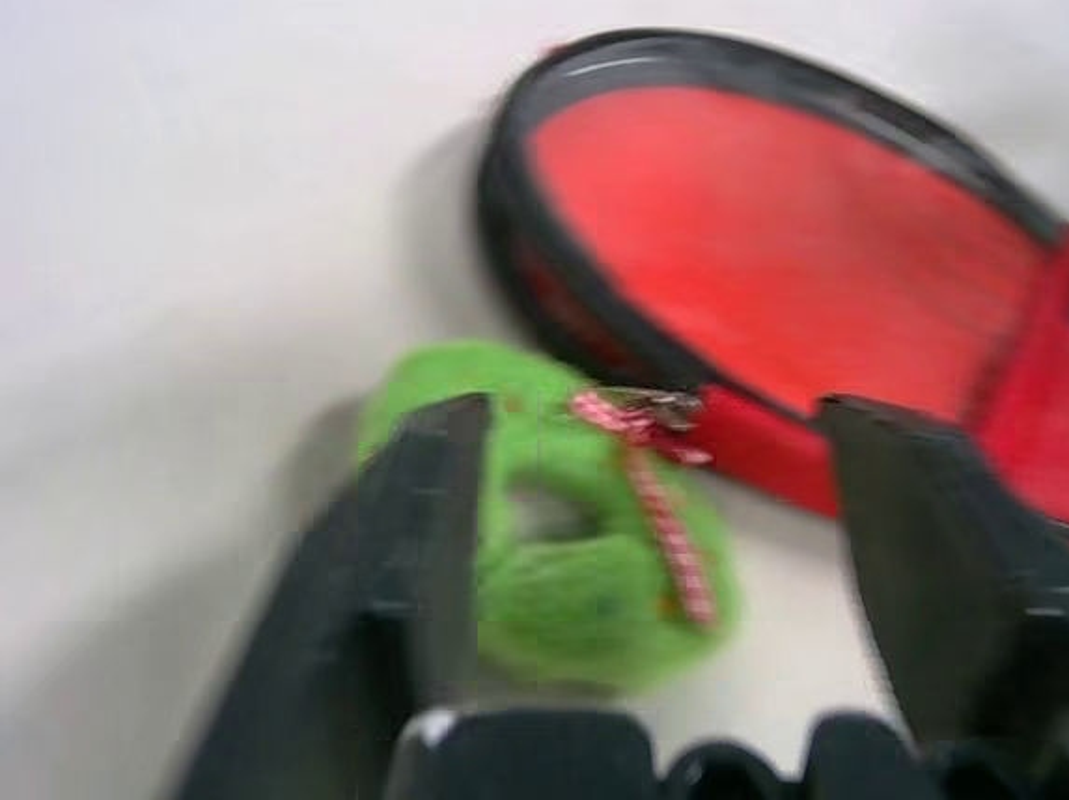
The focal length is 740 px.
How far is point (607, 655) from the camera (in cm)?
11.8
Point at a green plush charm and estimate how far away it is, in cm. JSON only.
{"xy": [616, 605], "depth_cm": 12.0}
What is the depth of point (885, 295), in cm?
21.2
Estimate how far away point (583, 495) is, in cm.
14.0
